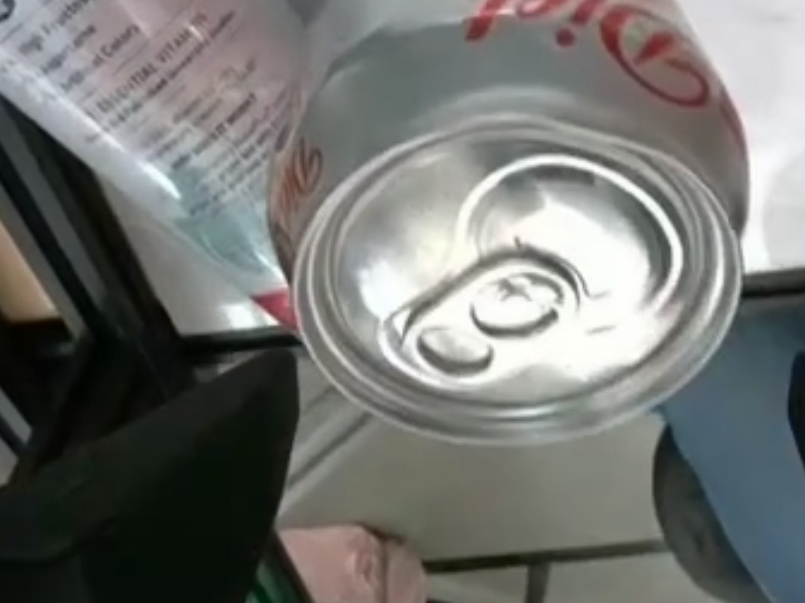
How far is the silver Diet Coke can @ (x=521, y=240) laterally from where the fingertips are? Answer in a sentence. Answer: Measured left/right from the fingertips, the silver Diet Coke can @ (x=521, y=240) sits 0.4 centimeters to the left.
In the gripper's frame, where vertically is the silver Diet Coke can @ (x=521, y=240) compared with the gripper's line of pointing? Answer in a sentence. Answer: To line the gripper up with the silver Diet Coke can @ (x=521, y=240) in its own frame, it must move 2.7 centimeters up.
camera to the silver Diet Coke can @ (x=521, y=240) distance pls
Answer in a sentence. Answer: From the viewpoint of this photo, the silver Diet Coke can @ (x=521, y=240) is 8.5 centimeters away.
